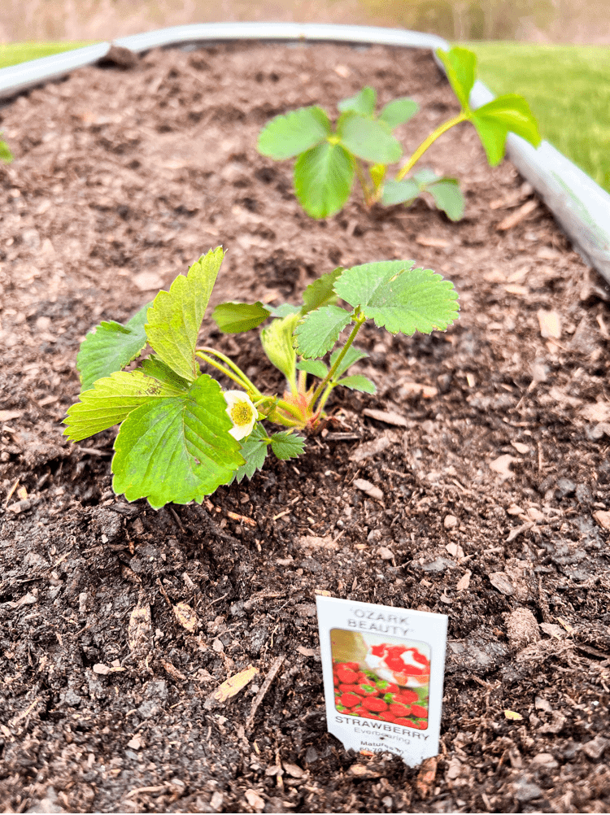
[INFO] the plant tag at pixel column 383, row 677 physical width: 4.9 centimetres
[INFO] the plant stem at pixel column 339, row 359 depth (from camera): 39.5 centimetres
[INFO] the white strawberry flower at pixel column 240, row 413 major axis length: 2.2 centimetres
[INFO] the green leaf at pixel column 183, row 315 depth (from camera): 34.3 centimetres
